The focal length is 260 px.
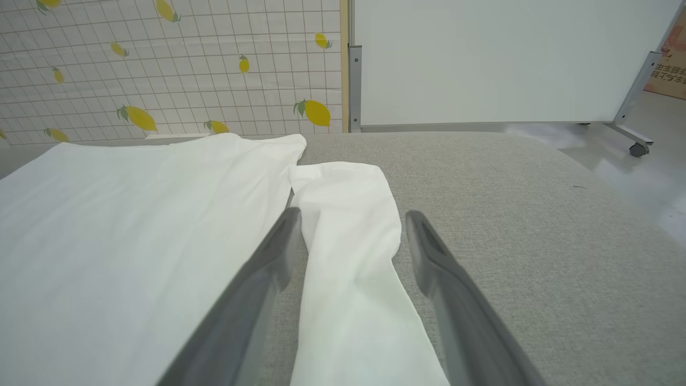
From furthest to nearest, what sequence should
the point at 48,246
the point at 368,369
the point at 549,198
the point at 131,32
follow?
the point at 131,32
the point at 549,198
the point at 48,246
the point at 368,369

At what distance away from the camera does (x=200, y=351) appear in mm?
53

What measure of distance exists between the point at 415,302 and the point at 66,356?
0.700 feet

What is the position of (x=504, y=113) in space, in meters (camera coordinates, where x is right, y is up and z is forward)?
(0.640, 0.314, 1.030)

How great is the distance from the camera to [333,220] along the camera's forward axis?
0.685 ft

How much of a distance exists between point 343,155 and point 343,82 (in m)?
0.552

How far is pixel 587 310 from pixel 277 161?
11.69 inches

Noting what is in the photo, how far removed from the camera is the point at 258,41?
723 millimetres

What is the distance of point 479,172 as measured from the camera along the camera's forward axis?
0.969ft

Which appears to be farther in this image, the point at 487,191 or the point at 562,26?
the point at 562,26

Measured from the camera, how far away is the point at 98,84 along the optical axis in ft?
2.563

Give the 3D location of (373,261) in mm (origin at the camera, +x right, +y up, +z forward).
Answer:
(22, -48, 187)

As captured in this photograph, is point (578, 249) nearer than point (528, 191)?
Yes

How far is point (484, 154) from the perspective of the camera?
332mm

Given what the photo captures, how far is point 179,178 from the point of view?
11.00 inches

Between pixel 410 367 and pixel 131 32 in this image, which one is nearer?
pixel 410 367

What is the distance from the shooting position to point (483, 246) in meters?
0.209

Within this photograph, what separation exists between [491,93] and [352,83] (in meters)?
0.529

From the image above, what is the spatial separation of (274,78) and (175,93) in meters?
0.318

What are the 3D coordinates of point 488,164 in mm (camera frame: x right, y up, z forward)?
(173, 34, 311)

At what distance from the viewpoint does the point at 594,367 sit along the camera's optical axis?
142 millimetres

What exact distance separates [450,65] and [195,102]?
0.862 meters

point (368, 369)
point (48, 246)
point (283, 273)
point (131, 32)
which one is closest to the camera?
point (283, 273)
